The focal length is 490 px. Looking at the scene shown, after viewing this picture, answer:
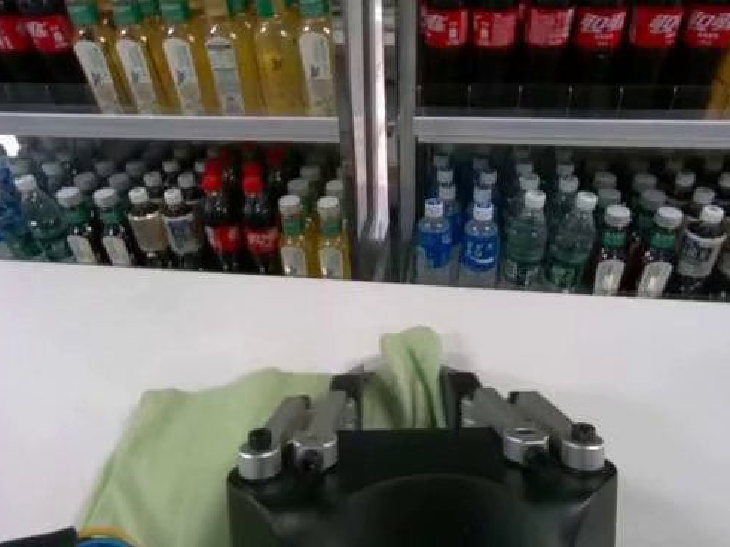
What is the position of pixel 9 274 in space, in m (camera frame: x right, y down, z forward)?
(-0.226, 0.001, 0.326)

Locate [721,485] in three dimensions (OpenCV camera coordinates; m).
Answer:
(0.136, 0.081, 0.177)

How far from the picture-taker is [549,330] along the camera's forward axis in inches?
9.90

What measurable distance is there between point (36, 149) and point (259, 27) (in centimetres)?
63.1

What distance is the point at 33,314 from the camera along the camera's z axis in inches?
11.39

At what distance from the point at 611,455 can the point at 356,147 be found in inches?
21.88

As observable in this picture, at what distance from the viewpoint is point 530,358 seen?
0.776 feet

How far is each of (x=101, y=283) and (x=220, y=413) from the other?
0.129m

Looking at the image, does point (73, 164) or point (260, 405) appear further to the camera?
point (73, 164)

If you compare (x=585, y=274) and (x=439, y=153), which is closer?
(x=585, y=274)

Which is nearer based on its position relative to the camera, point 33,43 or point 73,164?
point 33,43

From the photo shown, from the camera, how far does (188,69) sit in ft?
2.553

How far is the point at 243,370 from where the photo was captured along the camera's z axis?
243 millimetres

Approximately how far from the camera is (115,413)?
227mm

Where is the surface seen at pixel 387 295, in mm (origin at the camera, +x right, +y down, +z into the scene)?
(13, 12, 284)

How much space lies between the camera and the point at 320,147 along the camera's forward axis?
1.013 m

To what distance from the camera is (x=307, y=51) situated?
0.730 metres

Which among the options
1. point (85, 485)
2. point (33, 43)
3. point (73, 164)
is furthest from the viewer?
point (73, 164)

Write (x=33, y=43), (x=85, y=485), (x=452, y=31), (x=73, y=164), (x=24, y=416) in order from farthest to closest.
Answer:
(x=73, y=164) > (x=33, y=43) > (x=452, y=31) > (x=24, y=416) > (x=85, y=485)

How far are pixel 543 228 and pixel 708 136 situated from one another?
0.860ft

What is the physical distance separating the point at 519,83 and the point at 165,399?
2.201 ft

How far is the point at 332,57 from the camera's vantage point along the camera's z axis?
727 mm

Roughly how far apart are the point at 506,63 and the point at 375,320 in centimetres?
57.7
